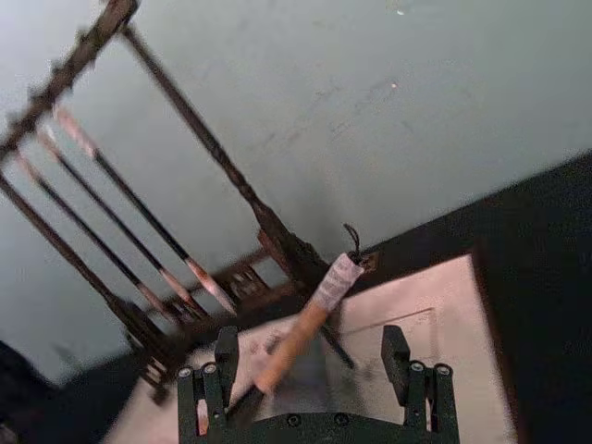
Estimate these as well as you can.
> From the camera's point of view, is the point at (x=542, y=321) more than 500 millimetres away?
no
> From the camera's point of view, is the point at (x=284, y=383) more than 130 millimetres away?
yes
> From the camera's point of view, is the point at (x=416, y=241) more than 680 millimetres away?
no
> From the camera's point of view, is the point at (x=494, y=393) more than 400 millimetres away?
no
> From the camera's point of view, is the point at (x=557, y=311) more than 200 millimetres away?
yes
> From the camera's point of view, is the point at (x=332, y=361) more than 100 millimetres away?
yes
